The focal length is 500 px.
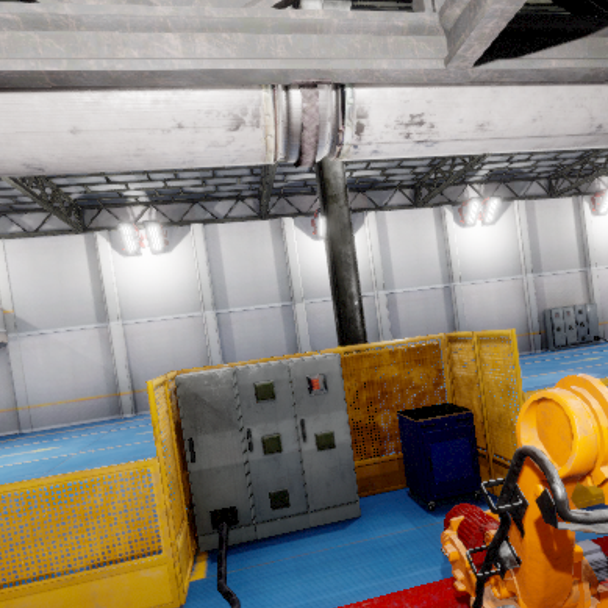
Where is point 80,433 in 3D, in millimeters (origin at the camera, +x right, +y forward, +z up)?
(-8050, 19066, -4839)

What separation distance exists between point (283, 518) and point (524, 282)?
2246 centimetres

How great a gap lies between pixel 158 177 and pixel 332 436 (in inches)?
645

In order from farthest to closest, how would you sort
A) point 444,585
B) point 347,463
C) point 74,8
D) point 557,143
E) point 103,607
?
1. point 347,463
2. point 103,607
3. point 444,585
4. point 557,143
5. point 74,8

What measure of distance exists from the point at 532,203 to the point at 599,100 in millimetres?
26185

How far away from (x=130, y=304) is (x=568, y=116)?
22357mm

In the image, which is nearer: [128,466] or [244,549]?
[128,466]

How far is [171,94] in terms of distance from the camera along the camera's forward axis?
1868 mm

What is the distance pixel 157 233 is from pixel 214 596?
62.6 feet

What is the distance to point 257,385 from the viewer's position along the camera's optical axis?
636cm

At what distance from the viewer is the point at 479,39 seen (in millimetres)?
1678

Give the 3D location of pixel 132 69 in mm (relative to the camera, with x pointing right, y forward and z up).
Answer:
(-523, 1710, 723)

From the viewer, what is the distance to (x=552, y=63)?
191cm

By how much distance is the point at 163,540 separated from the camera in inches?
194

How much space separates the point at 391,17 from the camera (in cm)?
184

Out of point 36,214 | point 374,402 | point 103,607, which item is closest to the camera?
point 103,607

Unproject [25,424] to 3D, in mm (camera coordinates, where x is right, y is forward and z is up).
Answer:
(-11346, 21864, -5097)

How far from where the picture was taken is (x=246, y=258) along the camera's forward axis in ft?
77.3

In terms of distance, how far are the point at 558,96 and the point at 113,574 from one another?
5.29 metres

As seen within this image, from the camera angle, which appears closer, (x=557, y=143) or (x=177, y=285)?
(x=557, y=143)

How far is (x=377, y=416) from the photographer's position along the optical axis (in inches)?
288

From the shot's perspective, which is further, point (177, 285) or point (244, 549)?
point (177, 285)

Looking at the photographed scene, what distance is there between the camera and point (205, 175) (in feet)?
67.8
